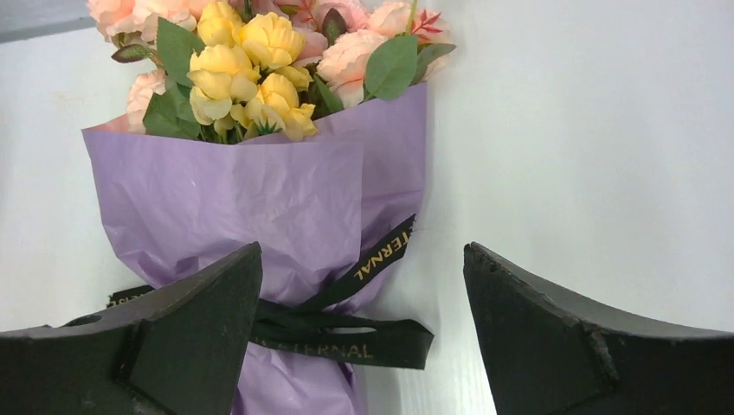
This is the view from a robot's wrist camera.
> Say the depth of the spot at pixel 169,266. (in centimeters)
29.3 cm.
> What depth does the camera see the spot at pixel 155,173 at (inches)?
10.0 in.
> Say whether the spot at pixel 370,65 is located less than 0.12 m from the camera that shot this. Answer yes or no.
No.
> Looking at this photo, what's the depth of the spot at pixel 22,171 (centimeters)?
38.9 cm.
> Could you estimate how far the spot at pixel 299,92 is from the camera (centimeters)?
29.5 cm.
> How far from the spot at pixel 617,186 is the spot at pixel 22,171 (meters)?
0.569 m.
